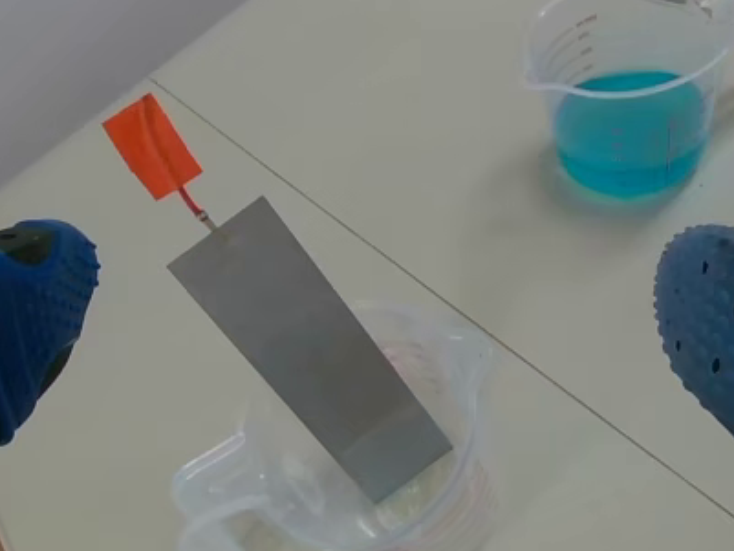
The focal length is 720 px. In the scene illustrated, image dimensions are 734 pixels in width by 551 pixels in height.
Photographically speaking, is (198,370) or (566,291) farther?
(198,370)

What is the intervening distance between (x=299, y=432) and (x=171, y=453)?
72mm

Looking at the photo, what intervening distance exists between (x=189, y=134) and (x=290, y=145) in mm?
88

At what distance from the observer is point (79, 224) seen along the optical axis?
0.497 meters

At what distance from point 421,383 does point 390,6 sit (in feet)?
1.129

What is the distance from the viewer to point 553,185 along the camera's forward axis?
405 mm

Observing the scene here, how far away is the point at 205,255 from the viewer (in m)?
0.254

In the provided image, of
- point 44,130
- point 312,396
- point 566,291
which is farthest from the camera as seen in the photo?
point 44,130

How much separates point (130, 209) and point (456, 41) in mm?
256

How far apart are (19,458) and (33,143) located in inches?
15.79

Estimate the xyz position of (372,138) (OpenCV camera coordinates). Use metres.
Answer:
(0.003, -0.090, 0.467)

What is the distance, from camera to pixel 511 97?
17.88 inches

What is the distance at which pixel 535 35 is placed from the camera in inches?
14.34

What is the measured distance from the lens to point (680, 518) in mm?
294

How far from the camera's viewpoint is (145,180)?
24.2cm

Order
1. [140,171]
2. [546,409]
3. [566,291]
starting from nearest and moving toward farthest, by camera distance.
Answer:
[140,171], [546,409], [566,291]

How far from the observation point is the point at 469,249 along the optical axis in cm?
39.6

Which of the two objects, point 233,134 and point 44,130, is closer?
point 233,134

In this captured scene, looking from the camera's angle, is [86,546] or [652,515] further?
[86,546]

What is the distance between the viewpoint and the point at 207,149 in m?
0.504

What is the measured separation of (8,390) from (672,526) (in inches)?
10.71

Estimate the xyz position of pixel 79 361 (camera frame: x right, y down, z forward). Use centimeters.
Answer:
(-17.3, 5.2, 42.3)

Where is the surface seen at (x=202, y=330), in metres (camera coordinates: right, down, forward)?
(-0.096, 0.032, 0.414)
